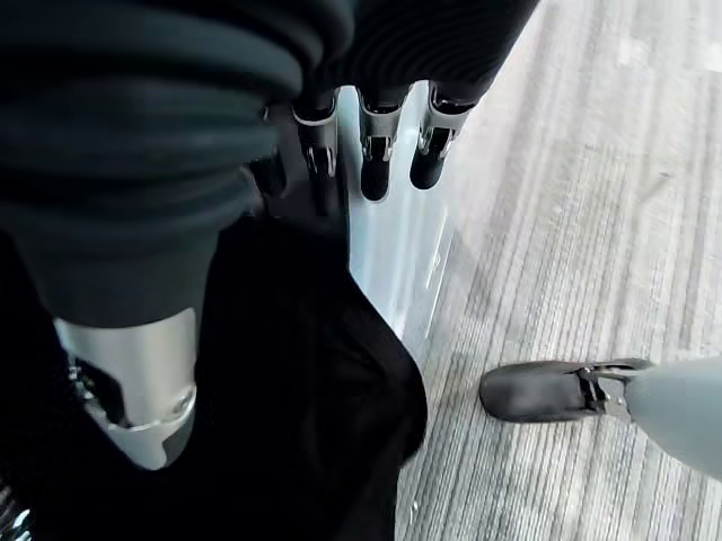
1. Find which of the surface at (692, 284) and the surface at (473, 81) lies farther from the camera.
surface at (692, 284)
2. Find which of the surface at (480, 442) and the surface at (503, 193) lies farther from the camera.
surface at (503, 193)
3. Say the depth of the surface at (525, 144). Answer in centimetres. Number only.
57.5
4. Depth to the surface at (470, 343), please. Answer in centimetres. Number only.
50.3
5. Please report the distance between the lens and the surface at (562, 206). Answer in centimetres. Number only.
55.0
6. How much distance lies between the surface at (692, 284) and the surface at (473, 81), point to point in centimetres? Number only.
64.2
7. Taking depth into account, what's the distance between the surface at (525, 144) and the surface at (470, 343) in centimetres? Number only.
33.7
